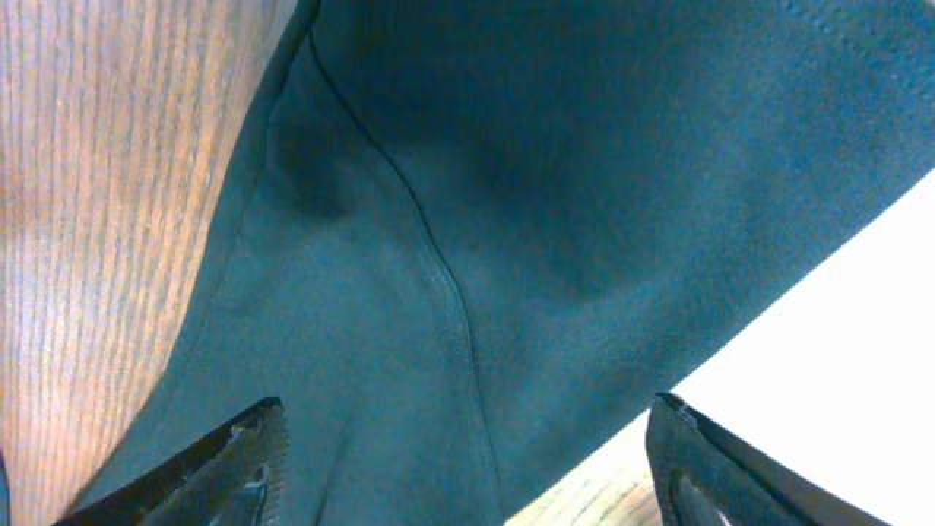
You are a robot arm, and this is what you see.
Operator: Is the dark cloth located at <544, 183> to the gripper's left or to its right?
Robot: right
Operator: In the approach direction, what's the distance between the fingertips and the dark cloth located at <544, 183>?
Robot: about 4 cm
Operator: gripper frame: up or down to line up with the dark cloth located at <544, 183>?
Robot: up
